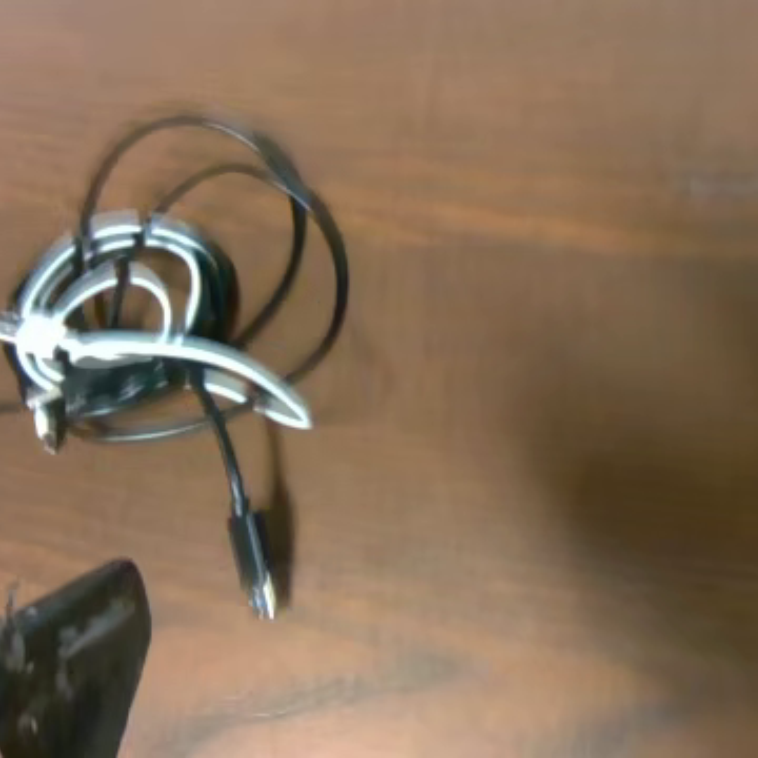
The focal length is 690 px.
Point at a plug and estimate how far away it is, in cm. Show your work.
Pixel: (247, 527)
Endpoints: (243, 508), (265, 617)
Span in the image = √((265 − 243)² + (617 − 508)²) = 111 px
Physical span ≈ 4.1 cm
Distance = focal length × physical span / span in the image = 690 × 4.1 / 111 = 25.5 cm
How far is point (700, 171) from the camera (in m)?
0.323
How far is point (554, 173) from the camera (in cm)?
32.9
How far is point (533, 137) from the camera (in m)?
0.340
